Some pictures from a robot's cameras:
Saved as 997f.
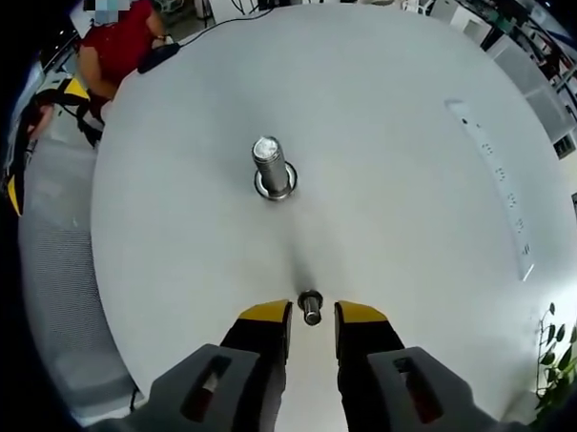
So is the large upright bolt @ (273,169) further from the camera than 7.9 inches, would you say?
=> No.
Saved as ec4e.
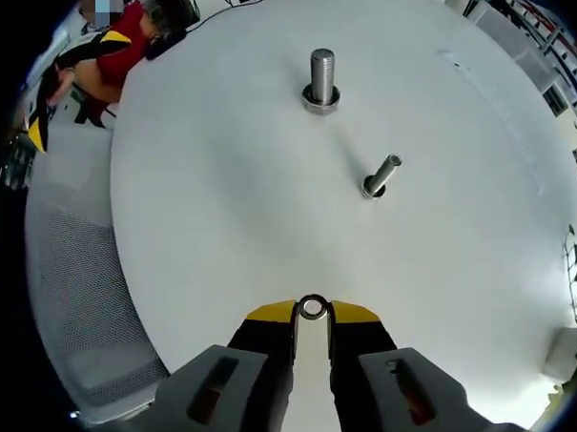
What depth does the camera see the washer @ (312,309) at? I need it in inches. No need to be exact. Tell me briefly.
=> The camera is separated from the washer @ (312,309) by 5 inches.
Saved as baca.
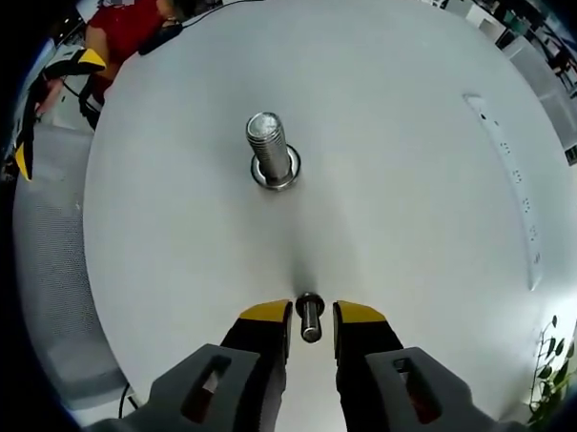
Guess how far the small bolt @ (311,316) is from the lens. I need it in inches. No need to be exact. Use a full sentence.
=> Measured from the camera, the small bolt @ (311,316) is 4 inches away.
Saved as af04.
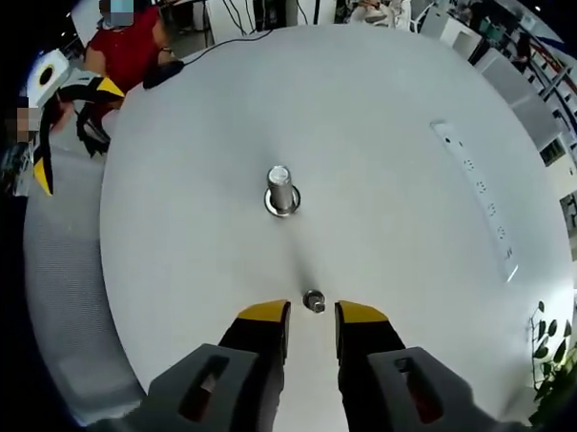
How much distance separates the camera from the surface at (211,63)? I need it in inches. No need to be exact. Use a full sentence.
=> The distance from the camera to the surface at (211,63) is 13 inches.
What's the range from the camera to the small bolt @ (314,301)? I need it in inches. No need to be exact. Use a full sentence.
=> The distance from the camera to the small bolt @ (314,301) is 7 inches.
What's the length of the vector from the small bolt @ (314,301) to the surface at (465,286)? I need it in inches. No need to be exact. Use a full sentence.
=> The direct distance between the small bolt @ (314,301) and the surface at (465,286) works out to 8 inches.
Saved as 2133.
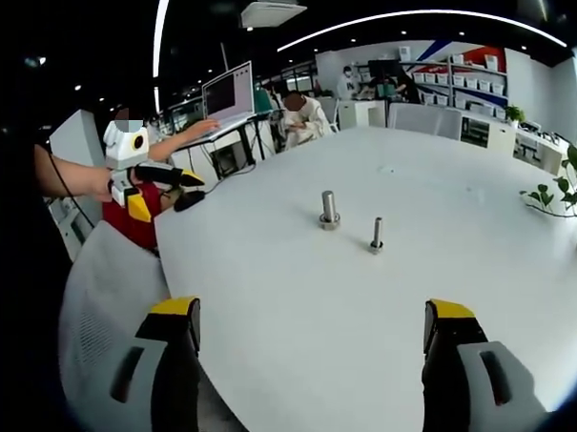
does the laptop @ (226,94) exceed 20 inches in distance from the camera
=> Yes.
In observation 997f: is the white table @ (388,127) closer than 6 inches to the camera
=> No.
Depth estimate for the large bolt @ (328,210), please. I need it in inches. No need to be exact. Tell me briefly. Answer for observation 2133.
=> The large bolt @ (328,210) sits 13 inches from the camera.
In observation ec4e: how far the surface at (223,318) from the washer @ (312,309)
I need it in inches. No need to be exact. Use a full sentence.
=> From the surface at (223,318) to the washer @ (312,309) it is 4 inches.
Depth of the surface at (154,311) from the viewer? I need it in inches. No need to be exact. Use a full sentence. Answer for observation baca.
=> The surface at (154,311) has a depth from the camera of 6 inches.
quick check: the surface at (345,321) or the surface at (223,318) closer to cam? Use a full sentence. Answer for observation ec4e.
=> Measured from the camera, the closer of the surface at (345,321) and the surface at (223,318) is the surface at (345,321).
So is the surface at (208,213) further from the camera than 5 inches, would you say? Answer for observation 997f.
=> Yes.
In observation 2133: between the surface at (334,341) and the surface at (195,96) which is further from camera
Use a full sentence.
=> Of the surface at (334,341) and the surface at (195,96), the camera is farther from the surface at (195,96).
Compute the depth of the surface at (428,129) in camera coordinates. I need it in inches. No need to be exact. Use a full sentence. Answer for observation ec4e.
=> In camera coordinates, the surface at (428,129) has a depth of 7 inches.
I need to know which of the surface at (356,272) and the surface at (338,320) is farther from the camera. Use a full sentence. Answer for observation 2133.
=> Seen from the camera, of the surface at (356,272) and the surface at (338,320) the further one is the surface at (356,272).
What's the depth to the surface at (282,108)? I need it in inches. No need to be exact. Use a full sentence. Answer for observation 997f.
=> The estimated depth of the surface at (282,108) from the camera is 8 inches.
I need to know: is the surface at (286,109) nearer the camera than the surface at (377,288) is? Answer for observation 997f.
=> No.
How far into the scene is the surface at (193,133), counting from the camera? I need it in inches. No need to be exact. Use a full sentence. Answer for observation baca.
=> From where the picture was taken, the surface at (193,133) is about 7 inches away.
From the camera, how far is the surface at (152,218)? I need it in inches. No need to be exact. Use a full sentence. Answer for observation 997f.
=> Relative to the camera, the surface at (152,218) sits at a depth of 7 inches.
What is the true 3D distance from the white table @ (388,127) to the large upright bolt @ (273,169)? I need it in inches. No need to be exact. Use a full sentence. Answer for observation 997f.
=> The segment joining the white table @ (388,127) and the large upright bolt @ (273,169) has a length of 6 inches.
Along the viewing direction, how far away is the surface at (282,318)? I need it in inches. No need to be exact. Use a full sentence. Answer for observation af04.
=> In camera coordinates, the surface at (282,318) has a depth of 3 inches.
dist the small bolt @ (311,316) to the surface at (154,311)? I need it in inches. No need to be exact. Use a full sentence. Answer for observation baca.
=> The distance separating the small bolt @ (311,316) and the surface at (154,311) is roughly 6 inches.
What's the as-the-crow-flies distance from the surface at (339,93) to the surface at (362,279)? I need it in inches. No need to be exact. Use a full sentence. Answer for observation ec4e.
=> The segment joining the surface at (339,93) and the surface at (362,279) has a length of 7 inches.
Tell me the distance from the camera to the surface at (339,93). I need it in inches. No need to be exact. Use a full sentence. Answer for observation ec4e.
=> The distance between the lens and the surface at (339,93) is 7 inches.
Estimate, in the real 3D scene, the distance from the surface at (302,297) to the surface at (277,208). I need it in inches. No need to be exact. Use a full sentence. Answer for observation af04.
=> From the surface at (302,297) to the surface at (277,208) it is 4 inches.
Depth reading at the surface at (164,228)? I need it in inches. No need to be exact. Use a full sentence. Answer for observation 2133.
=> The distance between the lens and the surface at (164,228) is 20 inches.
